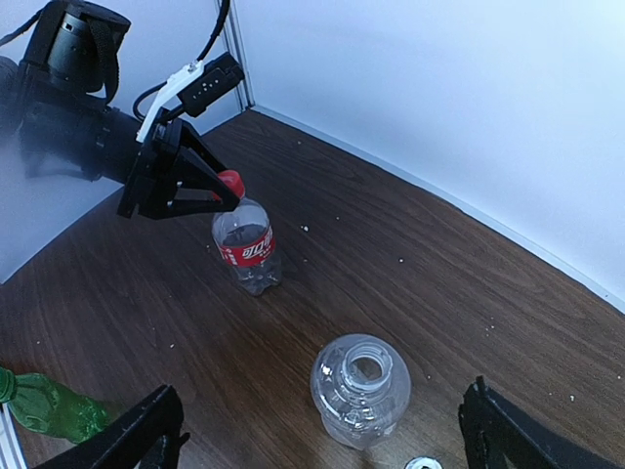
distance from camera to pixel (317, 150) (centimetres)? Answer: 58.0 cm
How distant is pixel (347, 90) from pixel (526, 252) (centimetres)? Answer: 38.4 cm
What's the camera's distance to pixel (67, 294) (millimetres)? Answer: 412 mm
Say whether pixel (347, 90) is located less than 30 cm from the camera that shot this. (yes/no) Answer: No
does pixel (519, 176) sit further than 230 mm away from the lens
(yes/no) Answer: Yes
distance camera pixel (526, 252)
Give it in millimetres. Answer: 402 mm
